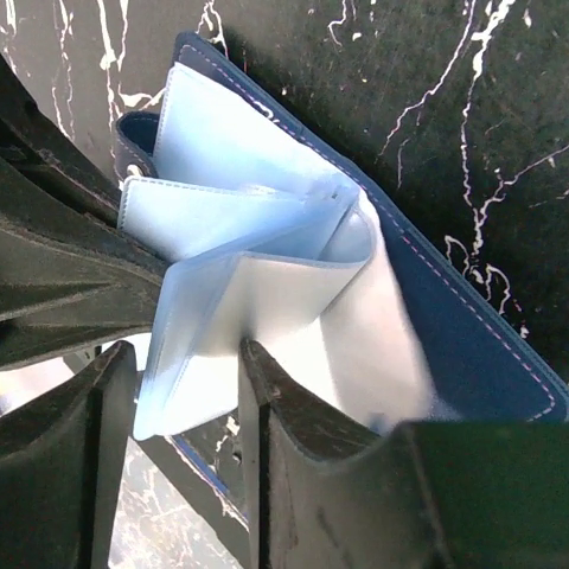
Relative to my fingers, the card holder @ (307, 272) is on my right.
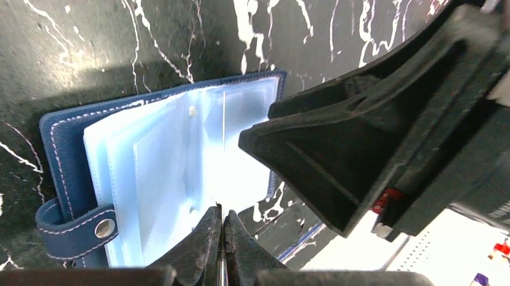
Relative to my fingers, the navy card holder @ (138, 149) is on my left.
